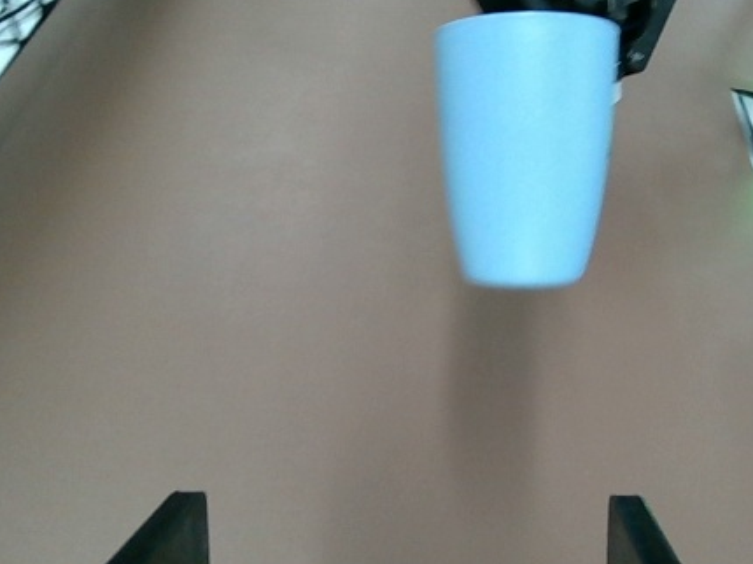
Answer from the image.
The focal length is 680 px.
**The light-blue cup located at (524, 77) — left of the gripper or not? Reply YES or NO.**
NO.

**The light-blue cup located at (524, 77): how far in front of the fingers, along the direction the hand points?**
Approximately 4.9 in.

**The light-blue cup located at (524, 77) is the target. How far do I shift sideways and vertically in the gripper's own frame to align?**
Right: 1.5 in, up: 4.8 in.

